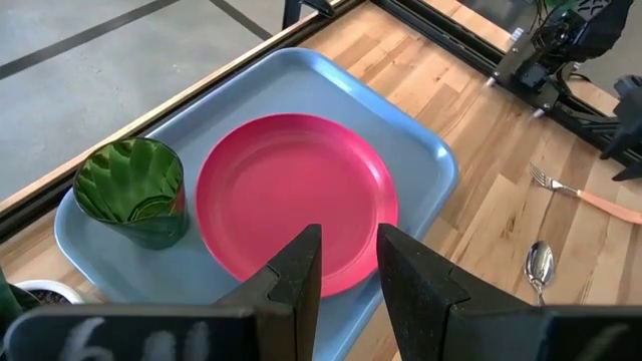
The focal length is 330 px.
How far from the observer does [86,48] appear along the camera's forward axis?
1559mm

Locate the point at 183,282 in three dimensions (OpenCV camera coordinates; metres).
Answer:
(-0.156, 0.110, 0.360)

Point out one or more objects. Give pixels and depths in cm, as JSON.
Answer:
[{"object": "plate", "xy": [292, 196], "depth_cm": 43.1}]

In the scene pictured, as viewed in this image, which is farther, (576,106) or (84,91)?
(84,91)

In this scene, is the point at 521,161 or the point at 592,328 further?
the point at 521,161

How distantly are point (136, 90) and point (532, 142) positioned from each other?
1.575m

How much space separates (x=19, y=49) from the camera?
4.845ft

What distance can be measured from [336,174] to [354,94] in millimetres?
165

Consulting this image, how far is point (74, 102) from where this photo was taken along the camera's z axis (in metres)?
1.397

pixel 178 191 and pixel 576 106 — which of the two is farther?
pixel 576 106

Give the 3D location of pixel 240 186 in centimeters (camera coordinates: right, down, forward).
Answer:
(-10.7, 0.3, 42.0)

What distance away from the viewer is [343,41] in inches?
24.31

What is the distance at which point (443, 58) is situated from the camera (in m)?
0.655

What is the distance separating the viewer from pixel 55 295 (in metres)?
0.272

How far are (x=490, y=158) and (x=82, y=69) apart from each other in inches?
69.08

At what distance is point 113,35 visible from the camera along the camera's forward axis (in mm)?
1635

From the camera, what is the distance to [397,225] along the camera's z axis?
446 millimetres

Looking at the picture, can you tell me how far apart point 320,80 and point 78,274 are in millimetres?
427
